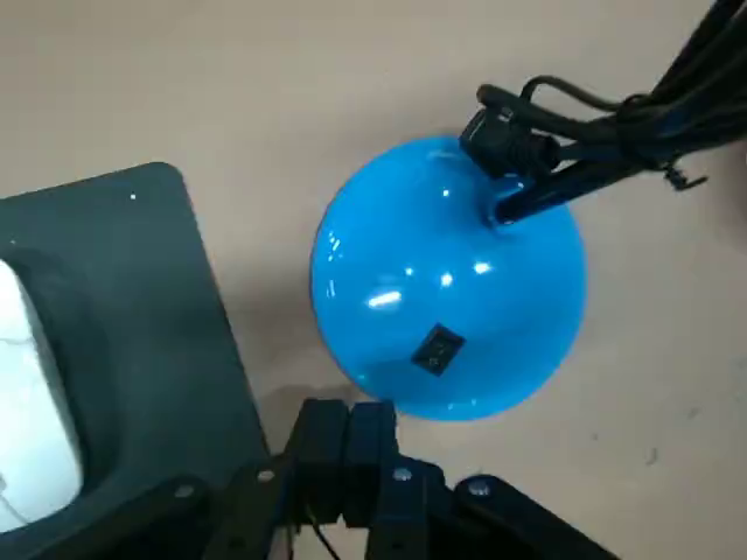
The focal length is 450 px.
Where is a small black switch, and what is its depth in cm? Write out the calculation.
Location: (439, 350)
Edges: (423, 369), (451, 331)
Size in pixels = sqrt((451 - 423)^2 + (369 - 331)^2) = 47 px
Physical size ≈ 2.0 cm
Depth = focal length * physical size / size in pixels = 450 * 2.0 / 47 = 19.1 cm
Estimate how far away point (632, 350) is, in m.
0.244
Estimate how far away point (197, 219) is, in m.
0.209
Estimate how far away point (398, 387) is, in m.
0.215
